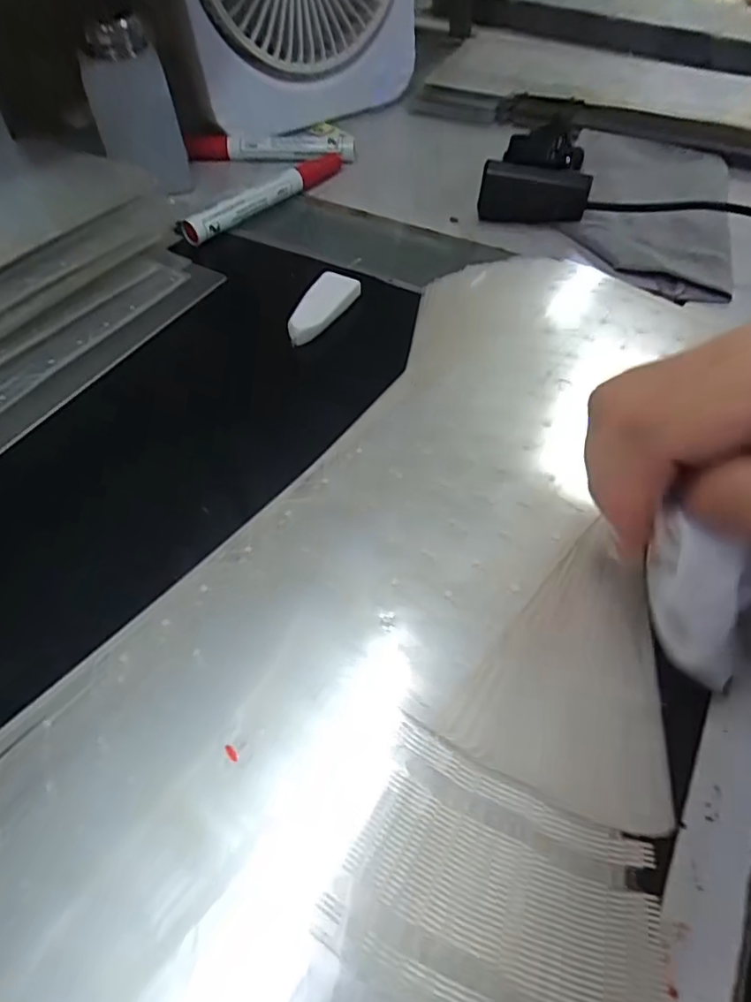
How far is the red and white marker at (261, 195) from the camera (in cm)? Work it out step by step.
Opposite edges: (183, 237), (341, 158)
Actual size across the view ≈ 12.2 cm
Size in pixels = sqrt((341 - 183)^2 + (237 - 158)^2) = 177 px
Focal length ≈ 580 px
Depth = focal length * actual size / size in pixels = 580 * 12.2 / 177 = 40.0 cm
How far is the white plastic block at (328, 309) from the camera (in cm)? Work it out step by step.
Opposite edges: (355, 278), (292, 345)
Actual size across the view ≈ 5.2 cm
Size in pixels = sqrt((355 - 292)^2 + (345 - 278)^2) = 92 px
Depth = focal length * actual size / size in pixels = 580 * 5.2 / 92 = 32.8 cm
